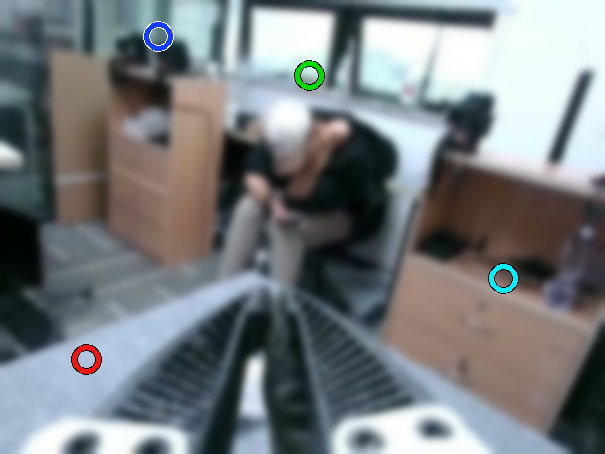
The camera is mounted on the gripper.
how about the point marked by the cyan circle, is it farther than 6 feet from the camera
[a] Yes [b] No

[b]

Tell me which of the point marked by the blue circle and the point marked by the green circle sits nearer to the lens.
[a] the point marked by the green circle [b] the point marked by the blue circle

[a]

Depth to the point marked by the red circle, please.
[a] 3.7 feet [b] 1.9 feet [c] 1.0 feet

[b]

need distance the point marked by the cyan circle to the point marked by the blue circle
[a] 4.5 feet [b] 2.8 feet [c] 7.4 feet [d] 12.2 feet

[c]

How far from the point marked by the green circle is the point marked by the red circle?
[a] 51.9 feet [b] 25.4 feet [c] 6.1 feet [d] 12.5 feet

[c]

